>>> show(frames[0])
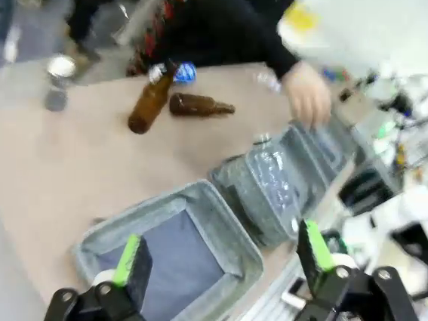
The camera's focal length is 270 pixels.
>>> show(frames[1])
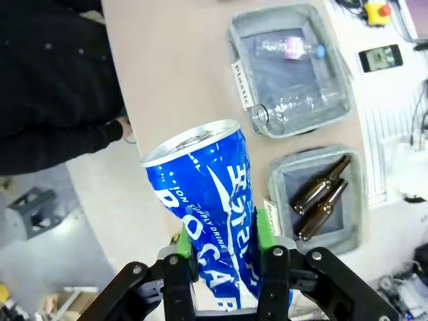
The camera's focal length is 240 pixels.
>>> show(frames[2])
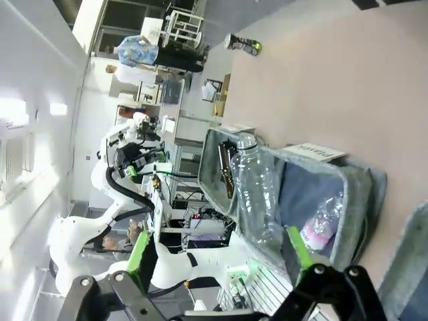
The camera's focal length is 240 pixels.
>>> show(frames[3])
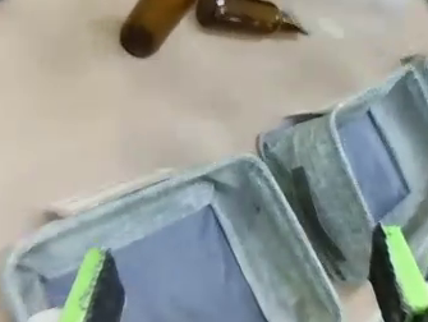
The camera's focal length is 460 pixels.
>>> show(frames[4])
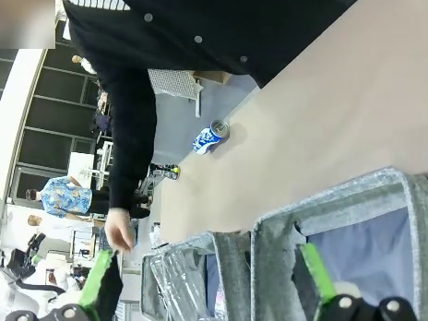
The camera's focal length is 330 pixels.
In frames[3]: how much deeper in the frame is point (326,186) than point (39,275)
13.0 cm
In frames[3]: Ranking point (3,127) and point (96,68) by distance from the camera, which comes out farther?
point (96,68)
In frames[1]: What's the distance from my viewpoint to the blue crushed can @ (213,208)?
10.2 cm
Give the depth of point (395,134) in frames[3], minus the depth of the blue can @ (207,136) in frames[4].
-15.9 cm
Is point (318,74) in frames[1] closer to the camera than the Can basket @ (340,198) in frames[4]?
no
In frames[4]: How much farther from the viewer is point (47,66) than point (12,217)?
79.6 cm
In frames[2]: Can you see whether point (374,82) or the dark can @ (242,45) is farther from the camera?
the dark can @ (242,45)
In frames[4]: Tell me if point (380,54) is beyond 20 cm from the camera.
yes
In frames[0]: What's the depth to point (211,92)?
80.3 cm
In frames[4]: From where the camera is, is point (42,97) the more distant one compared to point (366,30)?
yes
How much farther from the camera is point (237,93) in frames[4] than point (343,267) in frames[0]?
272.6 cm
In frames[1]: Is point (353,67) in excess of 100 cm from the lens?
no
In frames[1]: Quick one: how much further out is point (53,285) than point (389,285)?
48.3 cm
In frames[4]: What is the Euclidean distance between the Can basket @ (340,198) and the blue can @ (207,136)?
52.0 cm
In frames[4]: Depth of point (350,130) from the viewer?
47.5 cm
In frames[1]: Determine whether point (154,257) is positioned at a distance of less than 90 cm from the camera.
no
